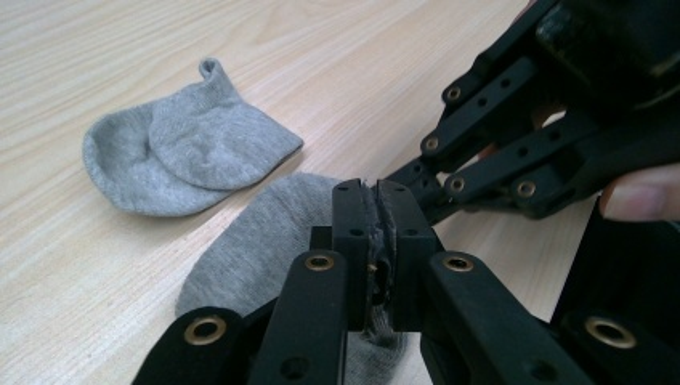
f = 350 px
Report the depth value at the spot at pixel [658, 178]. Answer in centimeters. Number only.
9
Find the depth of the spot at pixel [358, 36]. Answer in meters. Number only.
0.27
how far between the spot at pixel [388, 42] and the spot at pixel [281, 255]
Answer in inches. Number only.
9
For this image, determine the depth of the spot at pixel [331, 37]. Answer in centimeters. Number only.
27
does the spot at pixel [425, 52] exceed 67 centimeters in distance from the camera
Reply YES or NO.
NO
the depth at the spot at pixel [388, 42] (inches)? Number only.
11
